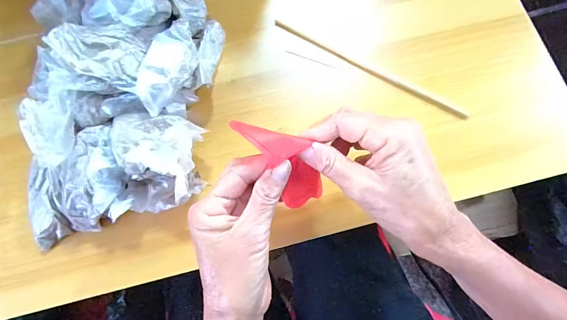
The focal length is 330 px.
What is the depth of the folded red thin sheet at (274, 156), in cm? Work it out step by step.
Edges: (235, 120), (295, 208)
True size ≈ 8.2 cm
Apparent size = √((295 − 235)² + (208 − 120)²) = 107 px
Depth = focal length × true size ÷ apparent size = 330 × 8.2 ÷ 107 = 25.3 cm
